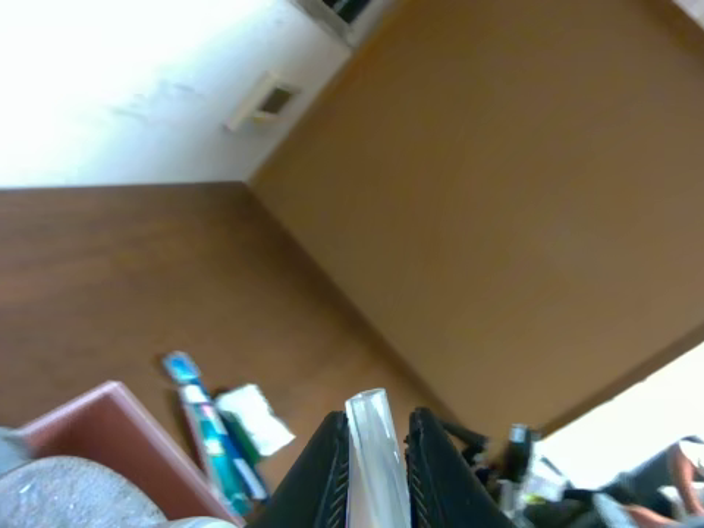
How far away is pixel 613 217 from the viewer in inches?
33.29

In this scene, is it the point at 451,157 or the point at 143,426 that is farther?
the point at 451,157

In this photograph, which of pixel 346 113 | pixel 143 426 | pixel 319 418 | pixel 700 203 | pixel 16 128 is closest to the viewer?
pixel 143 426

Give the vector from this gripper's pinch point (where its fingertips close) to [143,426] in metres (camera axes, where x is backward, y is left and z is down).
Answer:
(-0.296, 0.172, 0.096)

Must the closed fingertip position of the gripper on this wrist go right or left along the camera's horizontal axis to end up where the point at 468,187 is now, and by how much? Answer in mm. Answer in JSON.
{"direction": "right", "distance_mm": 226}

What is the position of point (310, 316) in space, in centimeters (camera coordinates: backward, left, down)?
(-88.2, 7.5, 9.5)

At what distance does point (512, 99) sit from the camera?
870 millimetres

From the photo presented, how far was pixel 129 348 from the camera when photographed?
0.55m

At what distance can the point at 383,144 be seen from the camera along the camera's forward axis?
0.98 m

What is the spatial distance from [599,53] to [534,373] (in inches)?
24.23

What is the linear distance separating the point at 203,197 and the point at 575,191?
2.273 feet

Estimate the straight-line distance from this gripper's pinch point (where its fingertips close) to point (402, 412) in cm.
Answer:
82.8

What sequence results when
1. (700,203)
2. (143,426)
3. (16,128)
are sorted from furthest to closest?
(700,203) > (16,128) > (143,426)

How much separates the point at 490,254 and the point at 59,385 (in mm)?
741

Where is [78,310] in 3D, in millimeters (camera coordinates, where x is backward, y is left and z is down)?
(-538, 298, 51)

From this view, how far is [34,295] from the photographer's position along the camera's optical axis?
0.51 meters

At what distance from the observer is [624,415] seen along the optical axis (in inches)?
37.66

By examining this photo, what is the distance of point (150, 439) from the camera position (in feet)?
1.28

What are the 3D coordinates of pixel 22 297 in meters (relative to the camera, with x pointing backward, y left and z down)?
(-0.500, 0.331, 0.033)

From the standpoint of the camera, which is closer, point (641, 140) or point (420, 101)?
point (641, 140)

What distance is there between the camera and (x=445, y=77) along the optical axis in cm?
90.6

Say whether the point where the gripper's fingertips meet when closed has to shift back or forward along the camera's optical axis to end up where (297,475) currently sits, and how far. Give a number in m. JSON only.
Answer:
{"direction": "back", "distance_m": 0.027}

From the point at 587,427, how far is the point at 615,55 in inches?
29.23

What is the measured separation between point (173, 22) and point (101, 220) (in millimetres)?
278

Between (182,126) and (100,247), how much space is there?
228 millimetres

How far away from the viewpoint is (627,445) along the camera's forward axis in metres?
0.97
